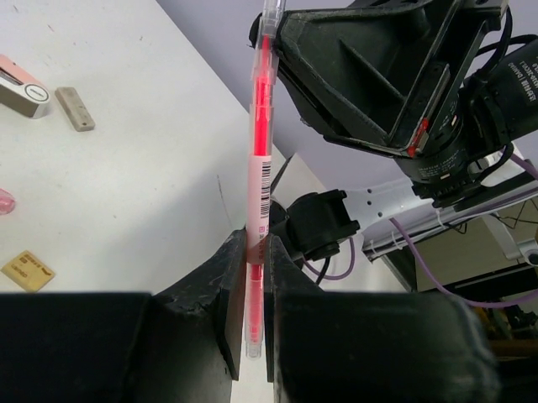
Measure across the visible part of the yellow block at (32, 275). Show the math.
True size ~ 3.2 cm
Edge pixels: (13, 259), (43, 285)
Size in the image = sqrt((43 - 13)**2 + (285 - 259)**2) = 40 px
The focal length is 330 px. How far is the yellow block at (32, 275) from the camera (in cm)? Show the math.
Depth = focal length * true size / size in the image = 330 * 3.2 / 40 = 26.4 cm
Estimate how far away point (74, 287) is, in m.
0.306
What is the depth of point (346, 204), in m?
0.445
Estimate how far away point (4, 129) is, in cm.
32.3
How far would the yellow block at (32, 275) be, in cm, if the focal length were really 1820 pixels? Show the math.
Depth = focal length * true size / size in the image = 1820 * 3.2 / 40 = 145.6 cm
